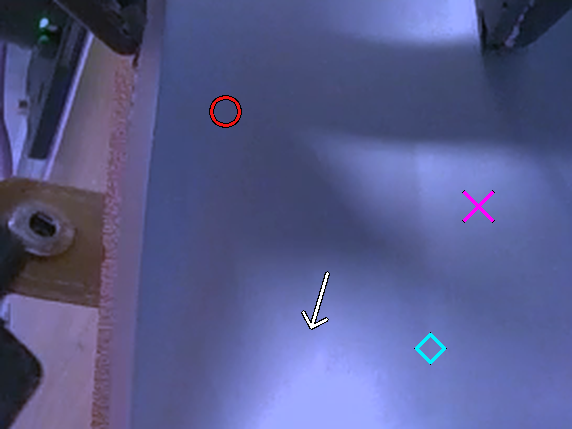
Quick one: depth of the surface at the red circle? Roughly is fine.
Close to 9 centimetres.
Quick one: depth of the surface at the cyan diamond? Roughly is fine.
Around 8 centimetres.
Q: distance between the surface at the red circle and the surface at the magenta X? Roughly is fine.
I'd say 3 centimetres.
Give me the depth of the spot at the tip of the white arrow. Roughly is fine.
About 8 centimetres.
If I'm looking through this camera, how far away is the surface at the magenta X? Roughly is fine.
Its depth is about 9 centimetres.
